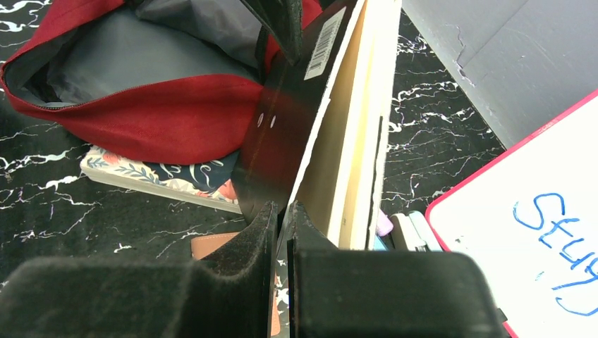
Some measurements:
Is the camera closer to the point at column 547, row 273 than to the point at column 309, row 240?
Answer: no
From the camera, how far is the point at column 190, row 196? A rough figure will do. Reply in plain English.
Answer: Somewhere near 13 in.
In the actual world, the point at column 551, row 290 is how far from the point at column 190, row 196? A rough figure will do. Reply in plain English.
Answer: 16 in or so.
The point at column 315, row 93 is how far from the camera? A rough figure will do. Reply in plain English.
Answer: Looks like 6 in.
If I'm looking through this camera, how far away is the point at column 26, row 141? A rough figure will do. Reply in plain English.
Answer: Looks like 13 in.
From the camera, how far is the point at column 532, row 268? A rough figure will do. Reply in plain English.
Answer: Maybe 13 in.
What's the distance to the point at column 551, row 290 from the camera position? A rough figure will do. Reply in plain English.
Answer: Its depth is about 12 in.
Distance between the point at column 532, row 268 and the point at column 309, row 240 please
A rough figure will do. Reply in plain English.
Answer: It comes to 14 in.
